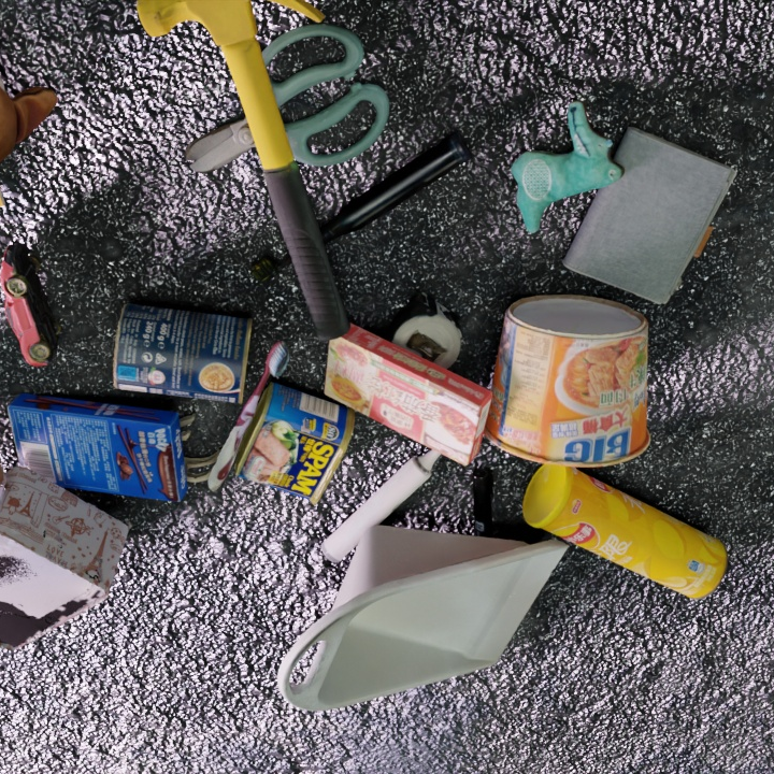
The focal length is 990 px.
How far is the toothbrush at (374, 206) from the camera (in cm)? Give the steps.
Opposite edges: (255, 280), (466, 142)
True size parallel to the image plane ≈ 21.1 cm
Apparent size = √((466 - 255)² + (280 - 142)²) = 252 px
Depth = focal length · true size / apparent size = 990 · 21.1 / 252 = 82.9 cm
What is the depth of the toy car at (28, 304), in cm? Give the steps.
Opposite edges: (9, 244), (45, 366)
True size parallel to the image plane ≈ 10.8 cm
Apparent size = √((45 - 9)² + (366 - 244)²) = 127 px
Depth = focal length · true size / apparent size = 990 · 10.8 / 127 = 84.2 cm
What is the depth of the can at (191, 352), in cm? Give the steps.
Opposite edges: (115, 344), (247, 360)
True size parallel to the image plane ≈ 11.6 cm
Apparent size = √((247 - 115)² + (360 - 344)²) = 133 px
Depth = focal length · true size / apparent size = 990 · 11.6 / 133 = 86.3 cm
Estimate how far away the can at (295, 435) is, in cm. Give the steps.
Opposite edges: (315, 396), (280, 489)
True size parallel to the image plane ≈ 9.3 cm
Apparent size = √((315 - 280)² + (489 - 396)²) = 99 px
Depth = focal length · true size / apparent size = 990 · 9.3 / 99 = 93.0 cm
